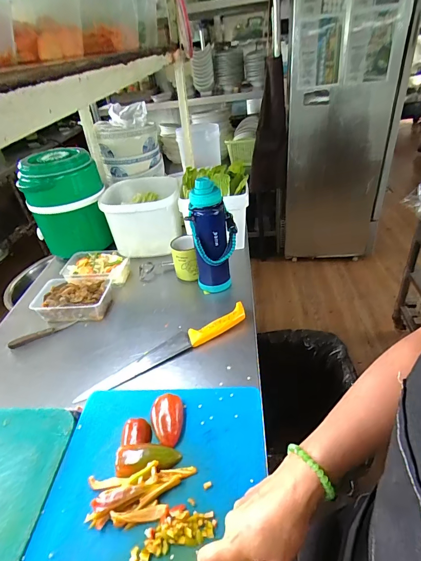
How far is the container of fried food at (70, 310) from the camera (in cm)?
81.5
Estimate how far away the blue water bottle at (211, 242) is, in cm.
76.4
